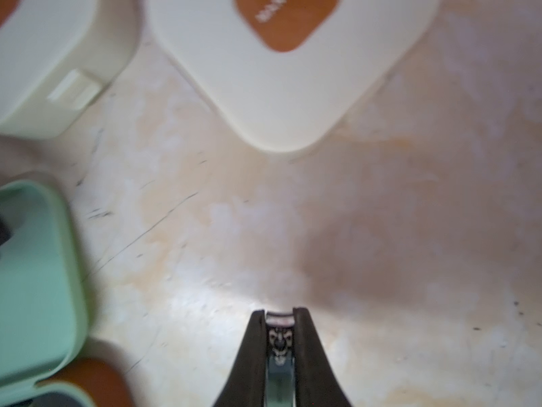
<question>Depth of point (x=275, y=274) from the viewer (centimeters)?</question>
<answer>13 cm.</answer>
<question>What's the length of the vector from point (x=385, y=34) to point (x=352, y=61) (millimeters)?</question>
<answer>17 mm.</answer>
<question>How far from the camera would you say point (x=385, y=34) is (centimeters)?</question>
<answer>10 cm.</answer>
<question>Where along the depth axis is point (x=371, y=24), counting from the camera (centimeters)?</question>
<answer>10 cm.</answer>
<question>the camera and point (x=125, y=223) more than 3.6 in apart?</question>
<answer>Yes.</answer>
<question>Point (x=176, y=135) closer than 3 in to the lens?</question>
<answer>No.</answer>
